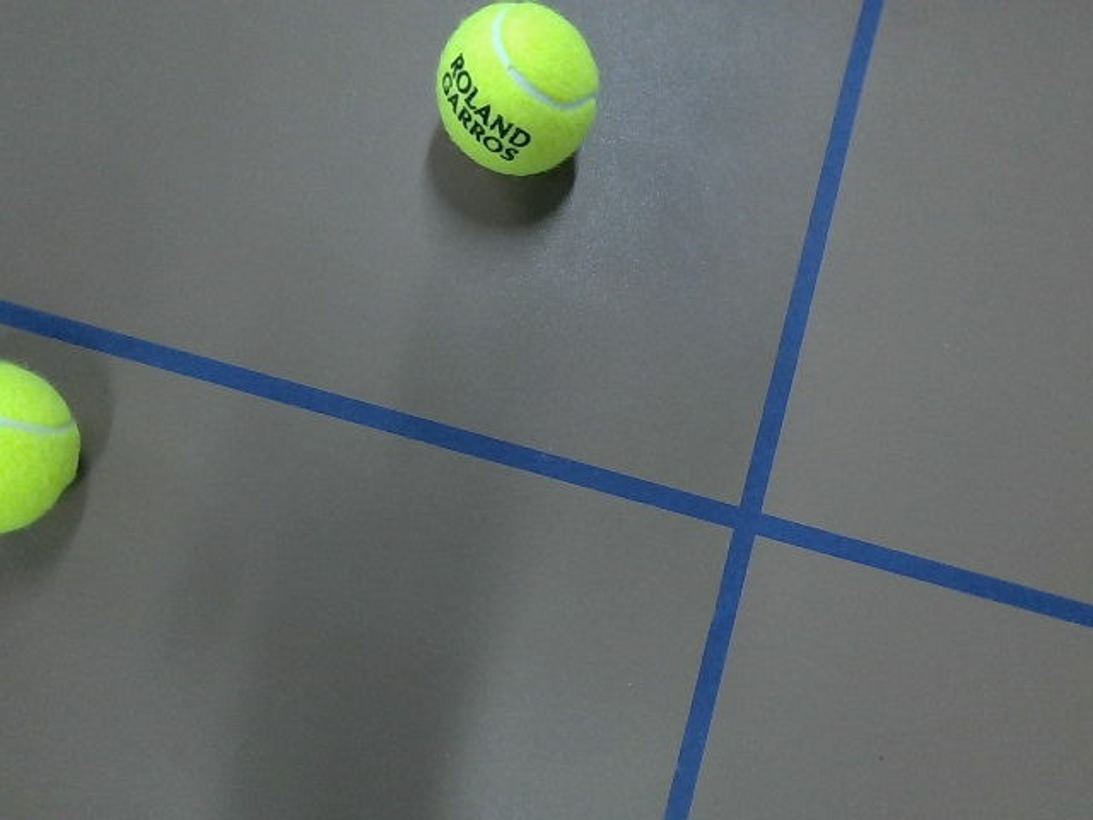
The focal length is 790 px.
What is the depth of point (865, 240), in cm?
37.4
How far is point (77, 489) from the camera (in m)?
0.338
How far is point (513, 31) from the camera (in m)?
0.307
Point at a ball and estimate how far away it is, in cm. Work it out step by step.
Position in the image: (518, 76)
Endpoints: (438, 88), (598, 88)
Span in pixels = 598 - 438 = 160 px
Real span ≈ 6.6 cm
Distance from the camera = focal length × real span / span in pixels = 790 × 6.6 / 160 = 32.6 cm
